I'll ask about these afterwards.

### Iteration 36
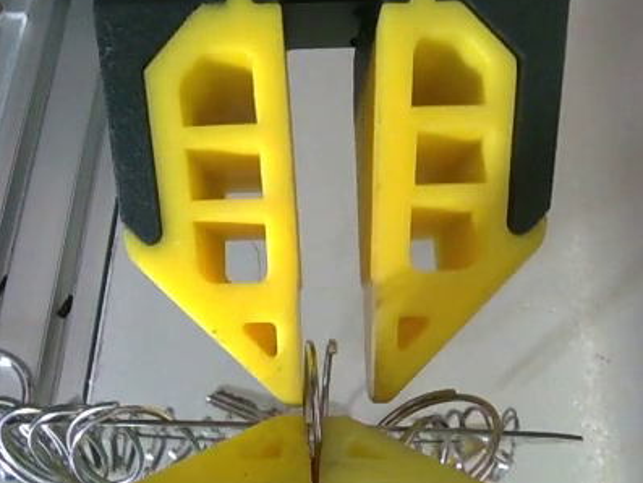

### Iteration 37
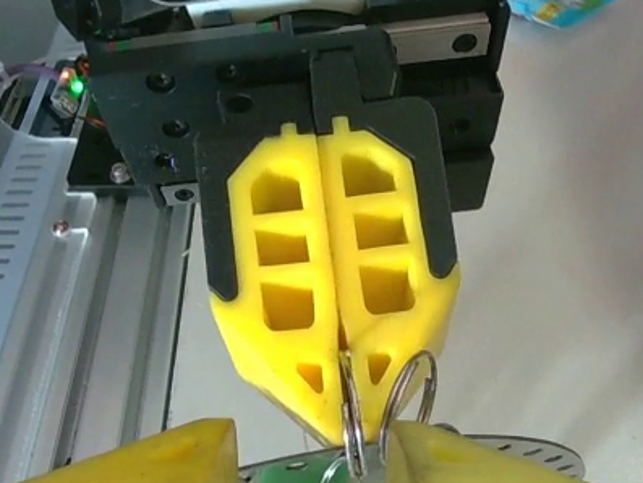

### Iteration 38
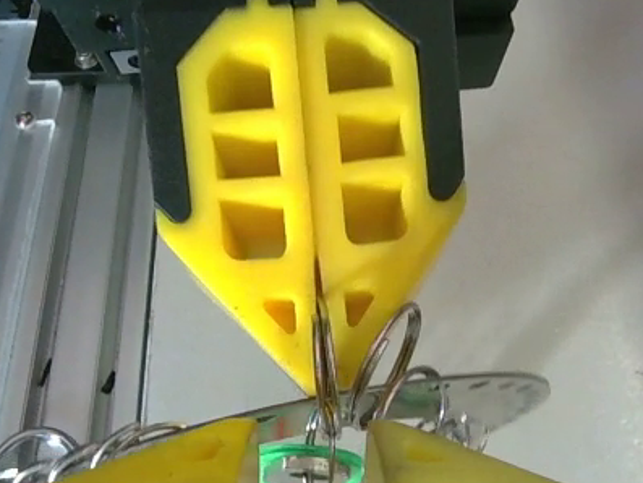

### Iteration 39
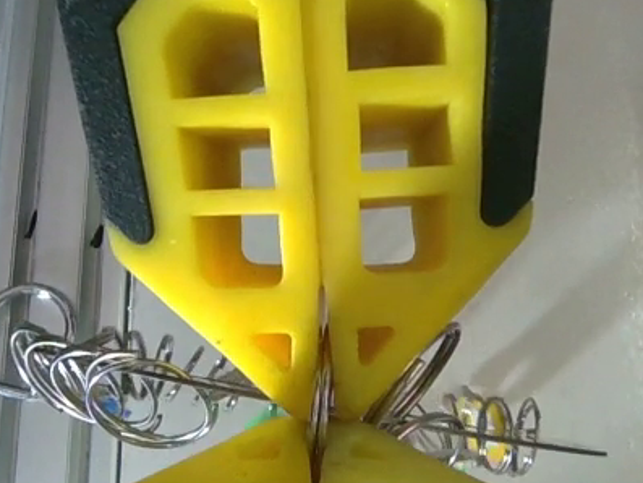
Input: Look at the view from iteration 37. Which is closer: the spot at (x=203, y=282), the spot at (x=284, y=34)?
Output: spot at (x=284, y=34)
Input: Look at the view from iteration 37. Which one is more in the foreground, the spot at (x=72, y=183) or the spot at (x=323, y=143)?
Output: spot at (x=323, y=143)
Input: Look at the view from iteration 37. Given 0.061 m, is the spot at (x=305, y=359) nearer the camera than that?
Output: No
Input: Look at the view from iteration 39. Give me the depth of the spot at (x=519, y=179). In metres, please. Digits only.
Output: 0.075
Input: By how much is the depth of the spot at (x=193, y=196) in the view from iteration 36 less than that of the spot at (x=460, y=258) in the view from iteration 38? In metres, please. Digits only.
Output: 0.226
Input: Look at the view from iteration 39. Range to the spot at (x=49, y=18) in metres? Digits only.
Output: 0.293
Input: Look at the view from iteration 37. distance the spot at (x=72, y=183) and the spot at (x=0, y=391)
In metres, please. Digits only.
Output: 0.137
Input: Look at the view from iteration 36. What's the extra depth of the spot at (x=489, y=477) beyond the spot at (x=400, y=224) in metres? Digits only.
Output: 0.175
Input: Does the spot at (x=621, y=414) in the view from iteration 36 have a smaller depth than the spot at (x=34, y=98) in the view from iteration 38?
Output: Yes
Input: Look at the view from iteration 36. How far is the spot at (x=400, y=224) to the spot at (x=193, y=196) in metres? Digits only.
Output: 0.031
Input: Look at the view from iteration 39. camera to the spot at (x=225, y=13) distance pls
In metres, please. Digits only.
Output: 0.071
